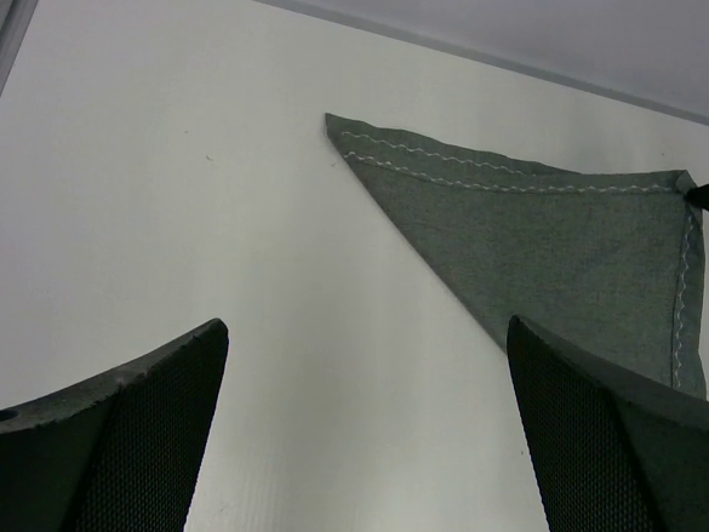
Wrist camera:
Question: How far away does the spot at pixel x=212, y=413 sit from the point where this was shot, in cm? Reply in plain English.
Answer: From where the picture was taken, the spot at pixel x=212, y=413 is about 13.7 cm away.

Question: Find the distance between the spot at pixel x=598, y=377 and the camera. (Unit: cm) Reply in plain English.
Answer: From the viewpoint of this photo, the spot at pixel x=598, y=377 is 9.3 cm away.

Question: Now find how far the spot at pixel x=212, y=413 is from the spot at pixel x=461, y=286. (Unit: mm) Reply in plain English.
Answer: The distance from the spot at pixel x=461, y=286 to the spot at pixel x=212, y=413 is 412 mm.

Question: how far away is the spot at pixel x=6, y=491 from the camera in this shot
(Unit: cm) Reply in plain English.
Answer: The distance between the lens and the spot at pixel x=6, y=491 is 6.2 cm.

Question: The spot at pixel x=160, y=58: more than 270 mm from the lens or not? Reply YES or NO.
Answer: YES

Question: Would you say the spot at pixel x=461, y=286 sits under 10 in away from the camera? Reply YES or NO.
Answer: NO

